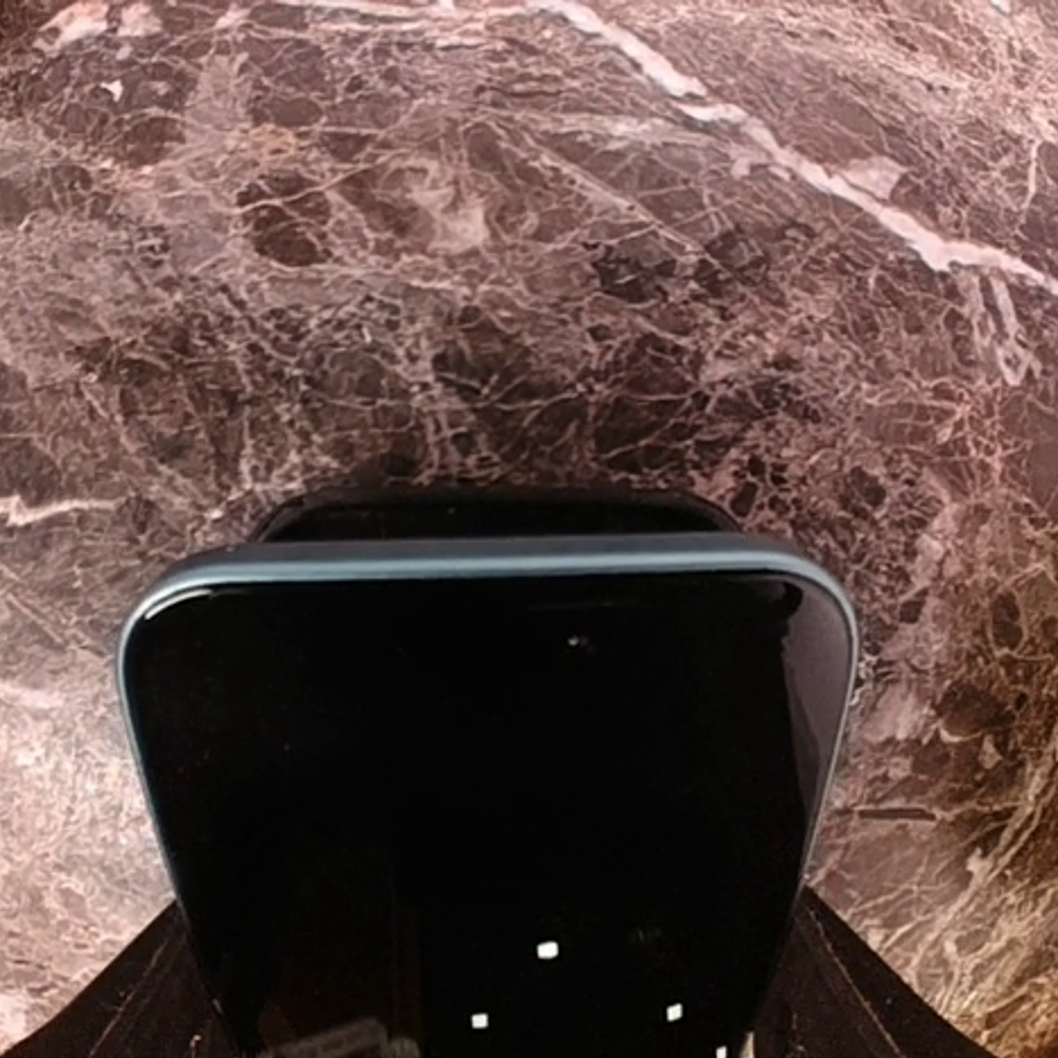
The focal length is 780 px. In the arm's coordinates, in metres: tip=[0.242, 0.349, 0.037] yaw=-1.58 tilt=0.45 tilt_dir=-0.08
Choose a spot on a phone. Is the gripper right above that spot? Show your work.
Phone: at (489, 751)
Spot straight below the gripper: (493, 938)
Gap right in the image ≈ 0.000 m
Gap up in the image ≈ 0.031 m
Image right, in the arm's axes = (cos(yaw), sin(yaw)) = (cos(-1.58), sin(-1.58)) = (-0.009, -1.000)
Image up, in the arm's axes = (-sin(yaw), cos(yaw)) = (1.000, -0.009)
Move = gap right × image right + gap up × image up = 0.000 × (-0.009, -1.000) + 0.031 × (1.000, -0.009) = (0.031, 0.000) m
New position = tip + move = (0.242, 0.349) + (0.031, 0.000) = (0.273, 0.349) m
Length of the move = √(0.031² + 0.000²) = 0.031 m
Lined up (within 0.02 m)? 0.031 ≥ 0.02, so no
